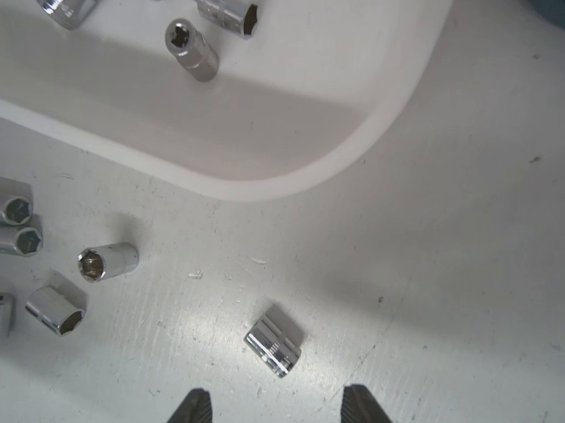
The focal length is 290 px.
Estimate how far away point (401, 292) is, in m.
0.138
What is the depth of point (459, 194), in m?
0.132
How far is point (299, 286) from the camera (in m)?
0.148
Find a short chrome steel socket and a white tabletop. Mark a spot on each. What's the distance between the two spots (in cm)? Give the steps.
Short chrome steel socket: pixel (273, 347), depth ≈ 15.1 cm
White tabletop: pixel (452, 274), depth ≈ 13.3 cm
Gap across the image ≈ 8.8 cm
Depth gap = 15.1 − 13.3 = 1.8 cm
Distance = √(gap across the image² + depth gap²) = √(8.8² + 1.8²) = 9.0 cm
